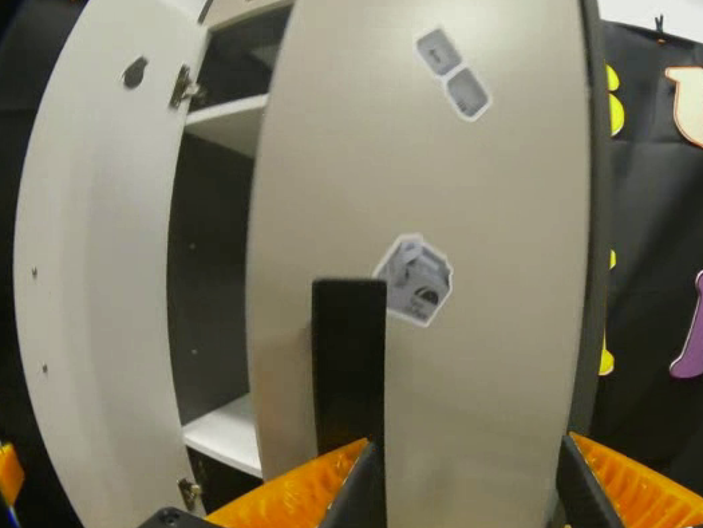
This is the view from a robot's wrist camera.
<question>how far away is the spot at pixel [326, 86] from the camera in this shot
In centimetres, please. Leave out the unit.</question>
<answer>22.1</answer>
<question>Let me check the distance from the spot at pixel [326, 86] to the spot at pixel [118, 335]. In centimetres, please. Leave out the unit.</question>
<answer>40.4</answer>
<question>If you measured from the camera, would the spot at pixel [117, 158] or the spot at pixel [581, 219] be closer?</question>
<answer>spot at pixel [581, 219]</answer>
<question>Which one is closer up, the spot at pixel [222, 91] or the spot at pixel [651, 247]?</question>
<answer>spot at pixel [222, 91]</answer>
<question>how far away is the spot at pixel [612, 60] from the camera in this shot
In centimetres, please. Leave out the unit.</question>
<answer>71.4</answer>
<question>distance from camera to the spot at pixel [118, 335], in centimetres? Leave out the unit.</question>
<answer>45.1</answer>
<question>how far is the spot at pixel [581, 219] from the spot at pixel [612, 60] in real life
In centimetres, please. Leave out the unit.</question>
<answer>75.4</answer>
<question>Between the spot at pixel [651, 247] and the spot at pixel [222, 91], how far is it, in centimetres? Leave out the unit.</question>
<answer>80.9</answer>
